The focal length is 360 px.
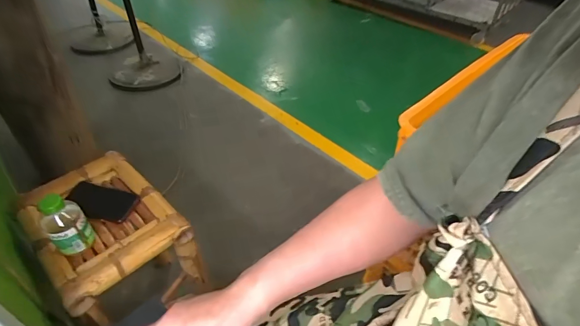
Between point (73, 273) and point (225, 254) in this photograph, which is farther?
point (225, 254)

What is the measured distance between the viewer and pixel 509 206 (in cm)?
21.4

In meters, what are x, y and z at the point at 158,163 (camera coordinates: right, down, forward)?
(-0.751, 0.001, 2.032)

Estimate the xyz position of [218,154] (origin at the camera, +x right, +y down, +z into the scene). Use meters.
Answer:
(-0.456, -0.056, 2.254)

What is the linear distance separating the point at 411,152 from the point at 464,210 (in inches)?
3.79

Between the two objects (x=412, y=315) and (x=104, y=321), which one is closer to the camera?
(x=412, y=315)

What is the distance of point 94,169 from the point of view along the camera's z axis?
877mm

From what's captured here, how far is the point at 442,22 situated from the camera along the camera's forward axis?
2441mm

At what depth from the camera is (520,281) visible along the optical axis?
195 mm

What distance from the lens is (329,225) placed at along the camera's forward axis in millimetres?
403

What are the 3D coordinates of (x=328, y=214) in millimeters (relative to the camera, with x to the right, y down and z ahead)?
(45, 59, 413)

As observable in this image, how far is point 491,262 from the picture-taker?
21.5cm

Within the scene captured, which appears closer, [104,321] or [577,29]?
[577,29]

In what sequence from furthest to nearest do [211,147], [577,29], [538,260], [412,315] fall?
[211,147], [412,315], [577,29], [538,260]

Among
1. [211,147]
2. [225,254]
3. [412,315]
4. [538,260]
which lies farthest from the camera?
[211,147]

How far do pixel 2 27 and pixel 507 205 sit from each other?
4.855ft

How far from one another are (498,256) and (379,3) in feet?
8.969

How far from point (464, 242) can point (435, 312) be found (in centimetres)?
7.8

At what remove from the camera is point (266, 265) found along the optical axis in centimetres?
39.3

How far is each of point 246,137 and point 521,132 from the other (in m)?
2.140

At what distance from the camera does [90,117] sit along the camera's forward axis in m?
1.745

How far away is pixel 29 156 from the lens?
5.591 feet

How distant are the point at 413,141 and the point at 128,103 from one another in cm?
185.3
